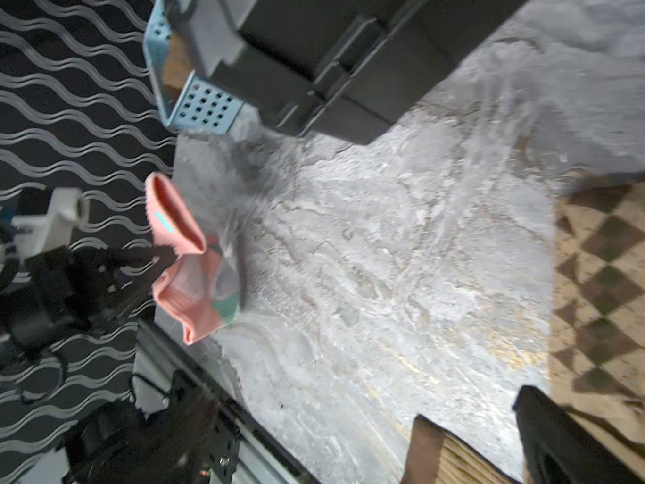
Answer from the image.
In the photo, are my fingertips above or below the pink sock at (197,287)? Below
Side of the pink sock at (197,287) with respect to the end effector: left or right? Left
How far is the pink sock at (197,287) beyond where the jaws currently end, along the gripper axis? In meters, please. Approximately 0.228 meters
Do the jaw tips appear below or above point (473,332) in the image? Below
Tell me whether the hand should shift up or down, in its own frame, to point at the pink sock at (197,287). Down
